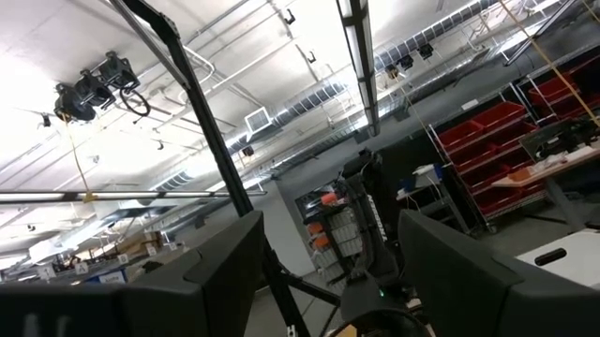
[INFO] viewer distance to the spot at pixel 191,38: 2.64 m.
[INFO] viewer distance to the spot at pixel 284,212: 4.76 m.
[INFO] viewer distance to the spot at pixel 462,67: 4.22 m.
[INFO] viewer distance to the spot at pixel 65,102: 2.36 m.
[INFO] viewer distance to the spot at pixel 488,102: 3.69 m.
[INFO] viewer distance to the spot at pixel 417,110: 4.50 m.
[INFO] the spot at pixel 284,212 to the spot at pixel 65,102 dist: 3.13 m.
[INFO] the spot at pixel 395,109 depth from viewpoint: 4.60 m.
